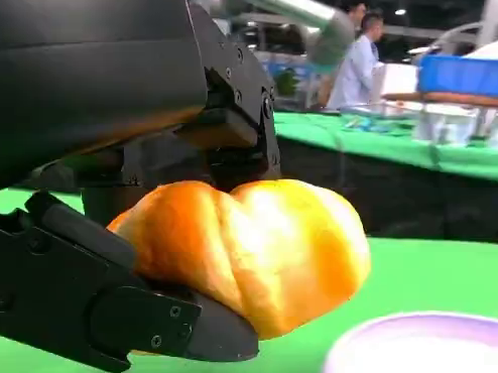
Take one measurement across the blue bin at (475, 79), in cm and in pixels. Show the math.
Real span ≈ 7.1 cm
Edges: (474, 94), (477, 59)
Span in pixels = √((477 - 474)² + (94 - 59)²) = 35 px
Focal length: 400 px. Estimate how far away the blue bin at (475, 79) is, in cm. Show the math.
Depth = focal length × real span / span in pixels = 400 × 7.1 / 35 = 81.1 cm
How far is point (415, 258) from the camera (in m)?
0.41
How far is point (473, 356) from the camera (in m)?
0.23
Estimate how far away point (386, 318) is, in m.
0.23
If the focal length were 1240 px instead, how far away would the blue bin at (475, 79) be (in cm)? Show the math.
Depth = focal length × real span / span in pixels = 1240 × 7.1 / 35 = 251.5 cm
